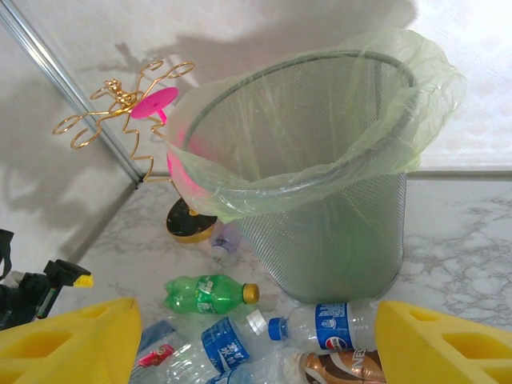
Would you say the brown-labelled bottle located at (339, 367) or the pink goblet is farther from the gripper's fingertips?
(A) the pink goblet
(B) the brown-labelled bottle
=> A
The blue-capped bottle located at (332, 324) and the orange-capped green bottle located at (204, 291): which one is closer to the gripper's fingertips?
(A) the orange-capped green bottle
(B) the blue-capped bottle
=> B
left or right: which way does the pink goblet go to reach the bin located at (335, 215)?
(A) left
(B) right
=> B
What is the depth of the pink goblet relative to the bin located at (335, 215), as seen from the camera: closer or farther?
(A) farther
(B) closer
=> A
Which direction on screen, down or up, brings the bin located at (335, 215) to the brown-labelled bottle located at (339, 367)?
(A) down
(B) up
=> A
